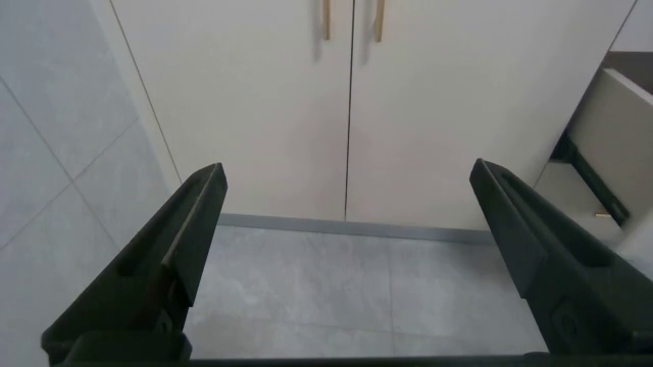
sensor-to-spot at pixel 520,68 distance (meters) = 0.561
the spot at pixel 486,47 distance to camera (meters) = 0.543
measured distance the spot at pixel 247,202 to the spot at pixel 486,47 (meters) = 0.615
